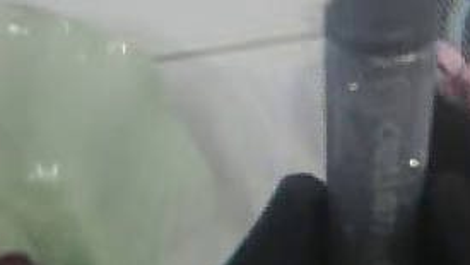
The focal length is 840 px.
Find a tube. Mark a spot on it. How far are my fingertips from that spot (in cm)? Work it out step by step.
Where the fingertips would meet: at (372, 234), depth ≈ 12.0 cm
Tube: at (383, 7), depth ≈ 9.7 cm
Ahead = object depth − fingertip depth = 9.7 − 12.0 = -2.3 cm
Right of the fingertips ≈ 0.1 cm
Down from the fingertips ≈ -3.2 cm
Distance = √(ahead² + right² + down²) = √((-2.3)² + 0.1² + (-3.2)²) = 3.9 cm
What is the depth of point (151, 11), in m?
0.44
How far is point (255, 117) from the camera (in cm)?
39.7
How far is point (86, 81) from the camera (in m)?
0.36
